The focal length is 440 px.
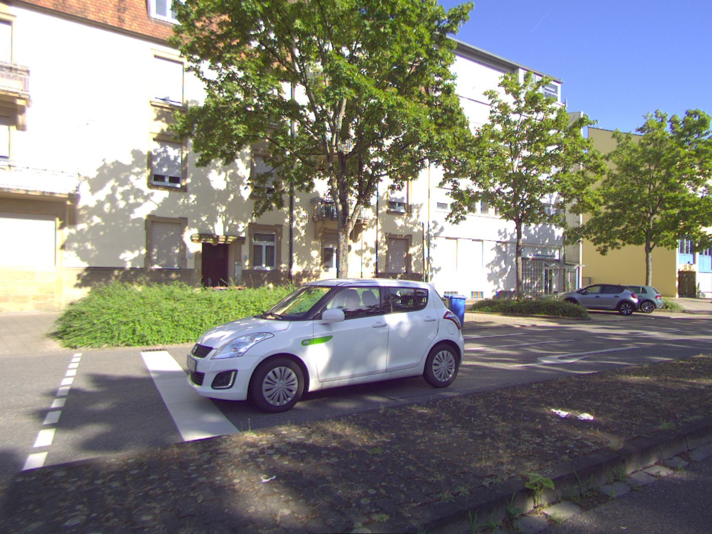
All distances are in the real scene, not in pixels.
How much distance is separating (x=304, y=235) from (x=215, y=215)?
14.3 ft

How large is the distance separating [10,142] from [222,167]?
7675mm

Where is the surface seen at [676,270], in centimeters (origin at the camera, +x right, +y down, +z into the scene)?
(3280, 38, 4434)

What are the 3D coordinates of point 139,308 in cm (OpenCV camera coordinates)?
(-521, 96, 1067)

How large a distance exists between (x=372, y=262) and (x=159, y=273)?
10727mm

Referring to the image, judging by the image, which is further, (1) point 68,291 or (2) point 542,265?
(2) point 542,265

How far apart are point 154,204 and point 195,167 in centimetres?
236

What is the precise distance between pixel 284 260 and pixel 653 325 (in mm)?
15608

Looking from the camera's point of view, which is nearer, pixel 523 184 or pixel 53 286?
pixel 53 286

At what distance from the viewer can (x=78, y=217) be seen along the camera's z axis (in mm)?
17442

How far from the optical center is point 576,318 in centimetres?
1798

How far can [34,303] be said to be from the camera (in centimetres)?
1672

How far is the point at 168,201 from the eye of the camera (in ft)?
62.7

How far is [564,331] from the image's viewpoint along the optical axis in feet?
43.1

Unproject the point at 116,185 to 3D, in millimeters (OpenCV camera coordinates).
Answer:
(-9789, -3212, 18112)

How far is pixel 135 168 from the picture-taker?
18.4 meters

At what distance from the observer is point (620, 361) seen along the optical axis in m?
7.98

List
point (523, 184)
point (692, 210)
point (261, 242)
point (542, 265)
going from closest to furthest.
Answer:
point (523, 184), point (261, 242), point (692, 210), point (542, 265)

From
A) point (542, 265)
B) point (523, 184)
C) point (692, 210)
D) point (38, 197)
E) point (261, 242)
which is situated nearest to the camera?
point (38, 197)

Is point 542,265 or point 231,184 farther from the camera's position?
point 542,265

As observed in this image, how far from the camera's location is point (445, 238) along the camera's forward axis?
89.6 feet

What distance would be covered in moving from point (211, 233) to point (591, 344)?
620 inches

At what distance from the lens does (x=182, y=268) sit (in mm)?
19312
